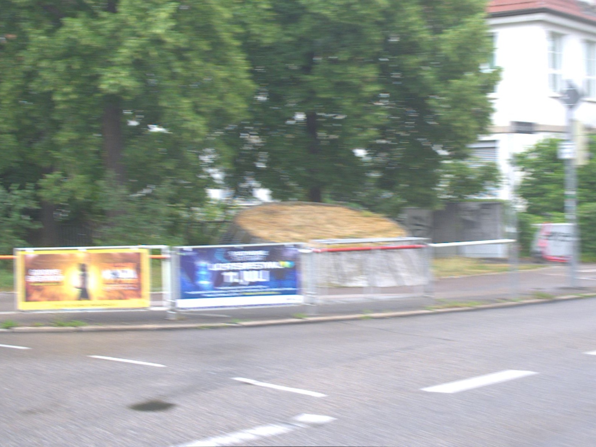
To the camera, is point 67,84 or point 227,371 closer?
point 227,371

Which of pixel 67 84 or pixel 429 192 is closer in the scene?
pixel 67 84

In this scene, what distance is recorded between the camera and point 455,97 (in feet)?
97.9

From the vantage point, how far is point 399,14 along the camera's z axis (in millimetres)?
30319

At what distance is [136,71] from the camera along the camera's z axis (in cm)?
2189

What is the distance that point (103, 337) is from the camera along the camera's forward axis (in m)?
16.0

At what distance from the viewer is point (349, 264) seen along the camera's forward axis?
23305 millimetres

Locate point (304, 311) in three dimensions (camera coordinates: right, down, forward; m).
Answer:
(0.10, 1.26, 18.45)

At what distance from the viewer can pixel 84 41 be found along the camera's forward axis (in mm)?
22538

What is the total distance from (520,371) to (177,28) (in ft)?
39.7

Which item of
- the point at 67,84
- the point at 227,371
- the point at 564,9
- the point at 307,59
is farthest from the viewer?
the point at 564,9

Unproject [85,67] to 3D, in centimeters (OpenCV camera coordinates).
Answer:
(-375, -274, 2247)

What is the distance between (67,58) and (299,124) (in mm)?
9209

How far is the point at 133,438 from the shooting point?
8582mm

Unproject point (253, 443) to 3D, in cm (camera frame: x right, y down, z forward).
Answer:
(-29, 140, 819)

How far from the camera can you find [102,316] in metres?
18.3

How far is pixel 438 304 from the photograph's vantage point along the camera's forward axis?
64.2 feet

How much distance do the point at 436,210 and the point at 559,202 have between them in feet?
13.7

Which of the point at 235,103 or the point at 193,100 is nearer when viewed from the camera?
the point at 193,100

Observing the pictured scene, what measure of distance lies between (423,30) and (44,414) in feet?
71.6

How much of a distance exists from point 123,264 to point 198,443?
1025 cm

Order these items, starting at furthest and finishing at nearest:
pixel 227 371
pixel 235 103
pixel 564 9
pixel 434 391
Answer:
1. pixel 564 9
2. pixel 235 103
3. pixel 227 371
4. pixel 434 391

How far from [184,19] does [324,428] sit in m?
14.3
